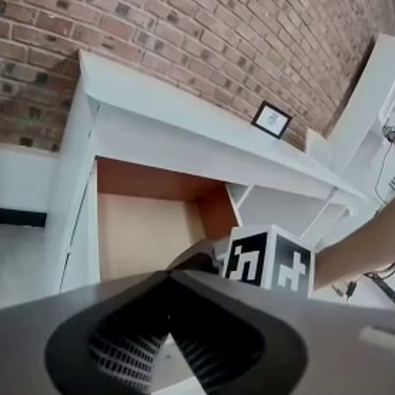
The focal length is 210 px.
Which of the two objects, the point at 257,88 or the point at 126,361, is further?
the point at 257,88

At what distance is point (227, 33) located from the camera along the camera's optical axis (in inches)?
29.36

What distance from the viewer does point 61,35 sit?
0.472m

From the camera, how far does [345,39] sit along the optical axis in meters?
1.134

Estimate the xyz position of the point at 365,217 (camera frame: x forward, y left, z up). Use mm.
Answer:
(1401, -1223, -170)

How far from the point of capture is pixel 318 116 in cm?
149.5

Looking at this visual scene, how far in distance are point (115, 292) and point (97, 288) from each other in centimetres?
1.0

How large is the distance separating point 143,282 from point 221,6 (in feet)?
3.171

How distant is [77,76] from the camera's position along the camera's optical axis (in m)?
0.579

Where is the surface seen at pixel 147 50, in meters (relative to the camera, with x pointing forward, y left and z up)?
(0.644, 0.168, 0.519)

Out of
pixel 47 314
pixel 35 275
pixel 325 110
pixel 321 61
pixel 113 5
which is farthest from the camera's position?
pixel 325 110

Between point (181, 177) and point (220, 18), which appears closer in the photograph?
point (181, 177)

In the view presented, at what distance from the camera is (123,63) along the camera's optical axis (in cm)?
63.1

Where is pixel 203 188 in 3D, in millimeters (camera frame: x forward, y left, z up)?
(495, -13, 19)

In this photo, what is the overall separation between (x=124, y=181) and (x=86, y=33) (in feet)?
1.768

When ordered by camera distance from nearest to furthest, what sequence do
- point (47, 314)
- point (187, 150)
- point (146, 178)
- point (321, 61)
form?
point (47, 314)
point (187, 150)
point (146, 178)
point (321, 61)

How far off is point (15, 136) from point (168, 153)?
0.687 metres

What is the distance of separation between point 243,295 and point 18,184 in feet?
3.000

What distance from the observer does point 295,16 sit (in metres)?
0.842

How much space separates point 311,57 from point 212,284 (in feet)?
4.849

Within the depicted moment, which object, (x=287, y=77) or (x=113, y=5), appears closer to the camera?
(x=113, y=5)

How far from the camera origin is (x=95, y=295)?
0.082 m

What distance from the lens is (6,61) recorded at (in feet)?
1.404
